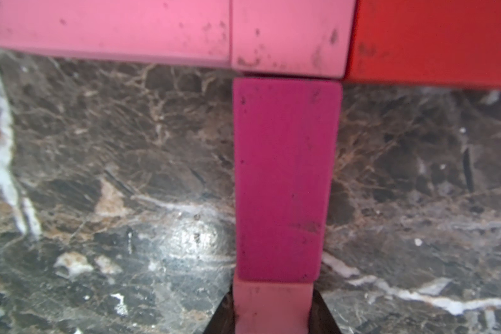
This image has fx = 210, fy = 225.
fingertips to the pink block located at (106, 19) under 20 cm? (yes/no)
yes
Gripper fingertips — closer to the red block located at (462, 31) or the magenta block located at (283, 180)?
the magenta block
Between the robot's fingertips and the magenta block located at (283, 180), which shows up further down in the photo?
the robot's fingertips
